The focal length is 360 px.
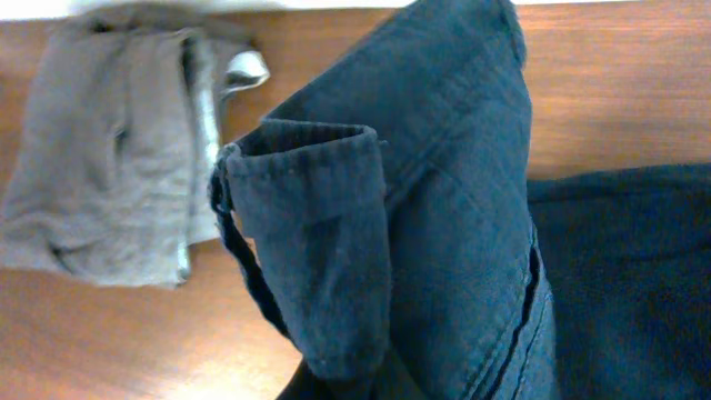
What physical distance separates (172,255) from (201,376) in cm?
12.5

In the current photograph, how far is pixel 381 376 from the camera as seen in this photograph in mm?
61

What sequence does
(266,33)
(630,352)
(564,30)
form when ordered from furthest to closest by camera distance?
(266,33), (564,30), (630,352)

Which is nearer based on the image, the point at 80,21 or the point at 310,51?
the point at 310,51

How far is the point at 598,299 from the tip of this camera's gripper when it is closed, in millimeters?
232

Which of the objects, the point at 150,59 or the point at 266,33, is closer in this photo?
the point at 150,59

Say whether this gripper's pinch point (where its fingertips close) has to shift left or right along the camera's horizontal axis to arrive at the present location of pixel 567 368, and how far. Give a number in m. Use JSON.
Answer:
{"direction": "right", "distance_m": 0.144}

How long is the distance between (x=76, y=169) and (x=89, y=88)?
0.090 m

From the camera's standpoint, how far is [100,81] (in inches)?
15.19

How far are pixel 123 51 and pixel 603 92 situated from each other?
0.465 m

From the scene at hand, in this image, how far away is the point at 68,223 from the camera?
1.193ft

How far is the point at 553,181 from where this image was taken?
293 millimetres

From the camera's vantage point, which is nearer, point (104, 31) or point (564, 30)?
point (564, 30)

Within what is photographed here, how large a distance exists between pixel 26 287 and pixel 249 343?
0.970 feet

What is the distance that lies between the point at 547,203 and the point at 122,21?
0.466m

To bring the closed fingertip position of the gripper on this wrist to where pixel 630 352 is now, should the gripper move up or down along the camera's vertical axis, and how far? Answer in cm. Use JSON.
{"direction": "down", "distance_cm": 6.7}

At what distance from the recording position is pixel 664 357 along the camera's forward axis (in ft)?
0.770

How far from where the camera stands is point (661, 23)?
0.295 meters

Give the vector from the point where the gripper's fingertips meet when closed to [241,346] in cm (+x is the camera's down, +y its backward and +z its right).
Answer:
(10.6, -24.9, -10.9)

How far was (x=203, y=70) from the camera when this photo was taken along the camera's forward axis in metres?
0.329

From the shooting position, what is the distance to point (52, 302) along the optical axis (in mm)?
405

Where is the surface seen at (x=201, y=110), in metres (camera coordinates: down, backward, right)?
(-0.083, -0.329, -0.142)

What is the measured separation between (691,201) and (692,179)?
0.016 m

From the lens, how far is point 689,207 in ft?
0.812

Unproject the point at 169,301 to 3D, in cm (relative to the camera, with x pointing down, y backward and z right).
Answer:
(10.4, -37.0, -19.3)

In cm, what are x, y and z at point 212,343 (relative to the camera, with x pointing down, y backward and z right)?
(14.0, -35.2, -14.1)

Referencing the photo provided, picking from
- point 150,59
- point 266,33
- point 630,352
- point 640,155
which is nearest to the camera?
point 630,352
